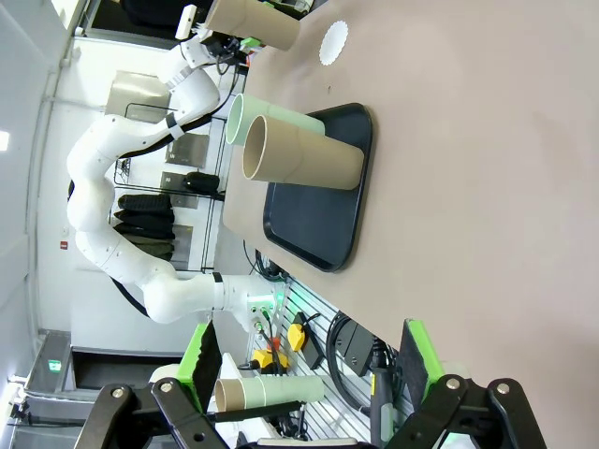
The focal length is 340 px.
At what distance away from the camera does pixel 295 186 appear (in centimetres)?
66.5

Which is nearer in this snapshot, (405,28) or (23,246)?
(405,28)

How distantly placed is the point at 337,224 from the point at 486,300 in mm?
277

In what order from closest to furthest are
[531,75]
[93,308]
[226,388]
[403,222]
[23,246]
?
[531,75]
[403,222]
[226,388]
[23,246]
[93,308]

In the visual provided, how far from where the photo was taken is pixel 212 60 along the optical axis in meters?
0.655

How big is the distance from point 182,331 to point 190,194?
1911mm

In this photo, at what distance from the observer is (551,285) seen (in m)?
0.230

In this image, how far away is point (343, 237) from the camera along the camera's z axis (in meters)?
0.505

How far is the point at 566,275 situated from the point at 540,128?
0.435ft

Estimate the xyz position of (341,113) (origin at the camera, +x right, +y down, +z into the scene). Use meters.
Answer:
(0.065, -0.197, 0.530)

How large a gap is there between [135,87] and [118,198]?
138.8cm

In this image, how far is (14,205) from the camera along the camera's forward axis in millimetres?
2687

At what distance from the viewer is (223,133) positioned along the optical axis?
4.136 meters

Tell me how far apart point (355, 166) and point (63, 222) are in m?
4.284

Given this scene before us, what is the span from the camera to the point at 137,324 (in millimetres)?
4105

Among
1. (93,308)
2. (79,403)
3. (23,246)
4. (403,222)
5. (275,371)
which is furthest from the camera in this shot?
(93,308)

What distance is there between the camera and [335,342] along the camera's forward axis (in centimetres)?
72.3

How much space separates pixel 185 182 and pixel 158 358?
8.099ft

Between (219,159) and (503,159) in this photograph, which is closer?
(503,159)

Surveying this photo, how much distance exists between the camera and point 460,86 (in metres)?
0.328

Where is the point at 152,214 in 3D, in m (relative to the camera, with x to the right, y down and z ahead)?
(-1.728, -0.223, 3.667)

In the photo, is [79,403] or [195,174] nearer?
[79,403]

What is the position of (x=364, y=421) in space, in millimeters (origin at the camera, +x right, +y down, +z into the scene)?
(131, 390, 624)
